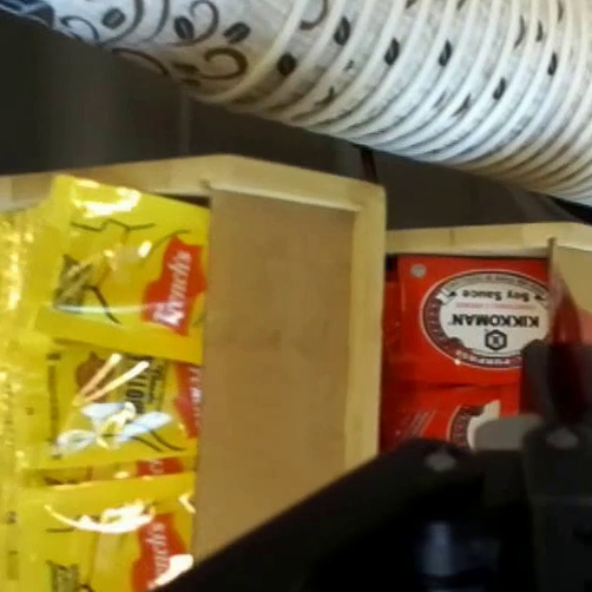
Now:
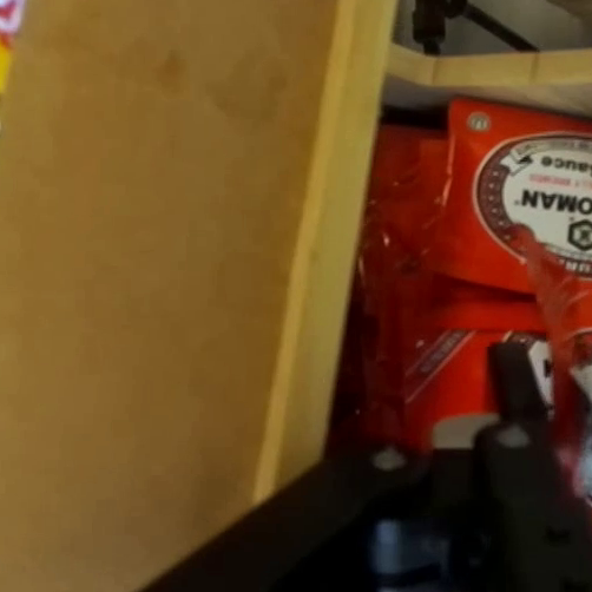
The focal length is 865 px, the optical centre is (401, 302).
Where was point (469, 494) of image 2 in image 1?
on the gripper
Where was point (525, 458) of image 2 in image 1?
on the gripper
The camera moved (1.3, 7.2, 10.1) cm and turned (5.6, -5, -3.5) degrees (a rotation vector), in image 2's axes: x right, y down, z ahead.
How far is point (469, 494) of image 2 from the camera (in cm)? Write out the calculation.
In image 1: it moves with the camera, so can't triangulate
Estimated depth ≈ 12.0 cm
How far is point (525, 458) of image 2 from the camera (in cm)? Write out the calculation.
In image 1: it moves with the camera, so can't triangulate
Estimated depth ≈ 12.1 cm
